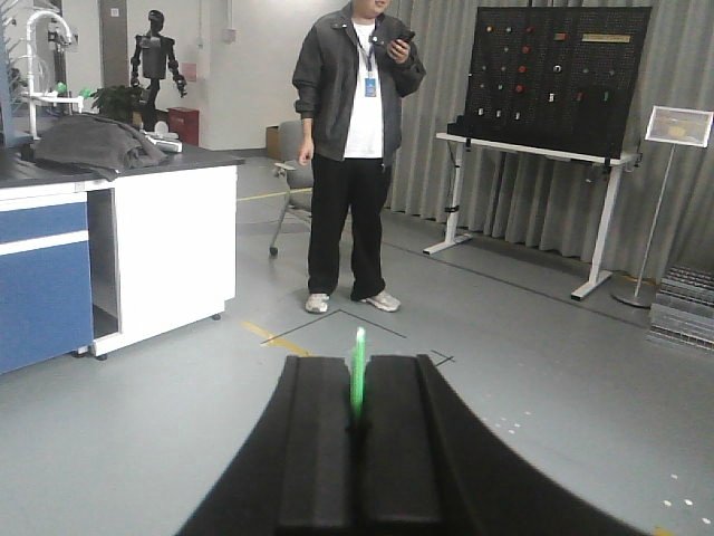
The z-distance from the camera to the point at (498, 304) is 10 ft.
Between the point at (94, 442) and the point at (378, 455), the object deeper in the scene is the point at (94, 442).
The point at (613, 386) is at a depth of 7 ft.
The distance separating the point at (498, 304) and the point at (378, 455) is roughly 10 ft.
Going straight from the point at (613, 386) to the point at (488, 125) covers 6 ft.
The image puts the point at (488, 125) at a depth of 11 ft.
